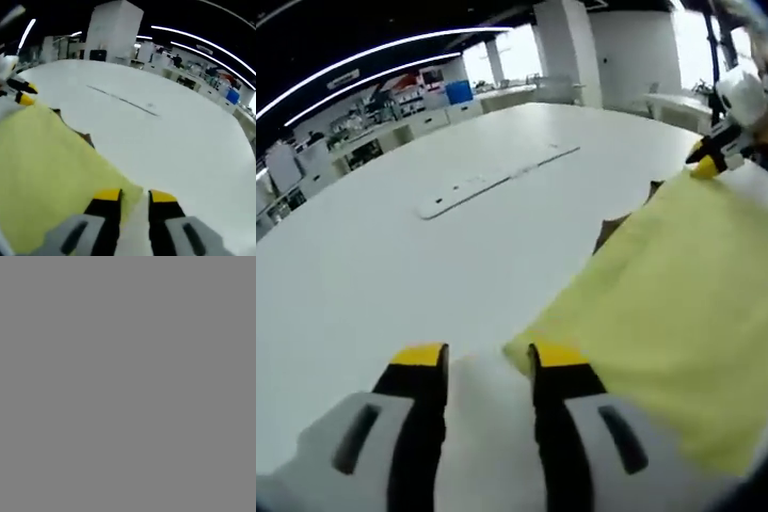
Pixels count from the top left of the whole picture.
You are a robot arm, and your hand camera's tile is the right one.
Please tell me the depth of the point at x=632, y=352 as seen from the camera. Answer: 11.1 cm
Tell me how far into the scene the brown template located at x=611, y=227 sits, measured from the camera. Answer: 19.1 cm
What's the distance between the brown template located at x=611, y=227 and the yellow garment located at x=670, y=309? Answer: 9.3 cm
Distance to the white table located at x=350, y=265 exceeds distance to the yellow garment located at x=670, y=309 by how much? Answer: 9.6 cm
Looking at this photo, what's the depth of the point at x=610, y=413? Answer: 5.9 cm
which one is more distant the point at x=427, y=94 or the point at x=434, y=242 Answer: The point at x=427, y=94
Depth to the point at x=420, y=193, please. Answer: 32.1 cm
